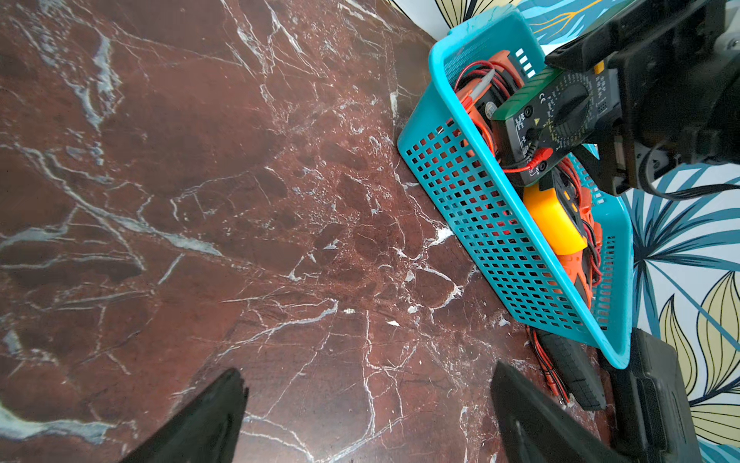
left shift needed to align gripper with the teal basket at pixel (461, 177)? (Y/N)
N
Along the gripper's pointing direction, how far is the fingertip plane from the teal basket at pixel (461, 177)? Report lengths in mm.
approx. 189 mm
